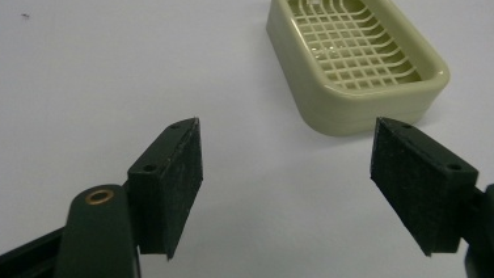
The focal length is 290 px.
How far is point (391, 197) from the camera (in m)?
0.091
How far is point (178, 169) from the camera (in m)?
0.079
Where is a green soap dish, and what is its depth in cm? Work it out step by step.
Position in the image: (364, 70)
Endpoints: (286, 76), (411, 26)
Span in pixels = sqrt((411 - 286)^2 + (76 - 26)^2) = 135 px
Real span ≈ 9.1 cm
Distance = focal length * real span / span in pixels = 290 * 9.1 / 135 = 19.5 cm
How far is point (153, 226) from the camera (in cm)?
7.0
